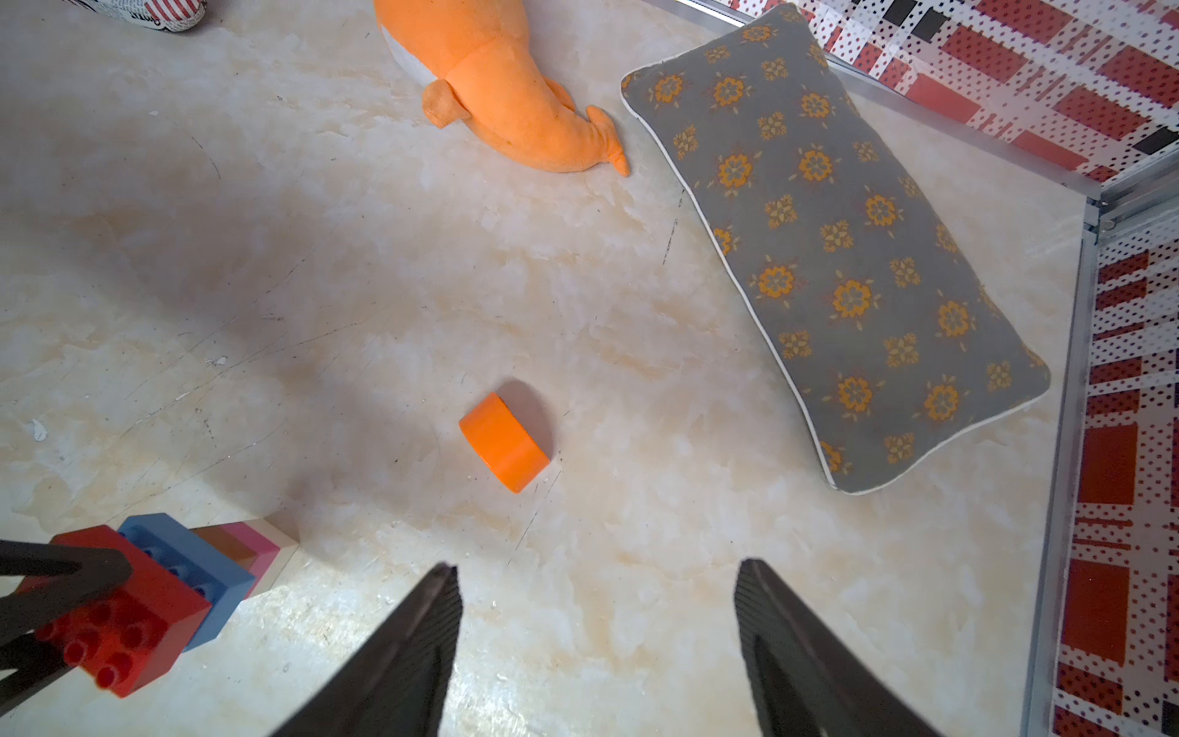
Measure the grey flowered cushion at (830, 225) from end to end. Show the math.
Physical span ≈ 34.1 cm
Opposite edges: (727, 34), (946, 440)
Apparent span = √((946 - 727)² + (440 - 34)²) = 461 px
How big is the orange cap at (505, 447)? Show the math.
Physical span ≈ 6.0 cm
Opposite edges: (474, 407), (531, 480)
Apparent span = √((531 - 474)² + (480 - 407)²) = 93 px
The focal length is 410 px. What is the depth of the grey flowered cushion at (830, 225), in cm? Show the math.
Distance from the camera = focal length · physical span / apparent span = 410 · 34.1 / 461 = 30.3 cm
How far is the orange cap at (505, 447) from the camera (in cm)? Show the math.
Distance from the camera = focal length · physical span / apparent span = 410 · 6.0 / 93 = 26.5 cm
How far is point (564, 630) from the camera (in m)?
0.277
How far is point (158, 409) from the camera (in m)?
0.293
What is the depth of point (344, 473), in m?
0.292
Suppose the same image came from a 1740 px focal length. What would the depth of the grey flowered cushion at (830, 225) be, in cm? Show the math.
Distance from the camera = focal length · physical span / apparent span = 1740 · 34.1 / 461 = 128.7 cm
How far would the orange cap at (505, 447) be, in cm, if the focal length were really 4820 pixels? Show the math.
Distance from the camera = focal length · physical span / apparent span = 4820 · 6.0 / 93 = 311.0 cm
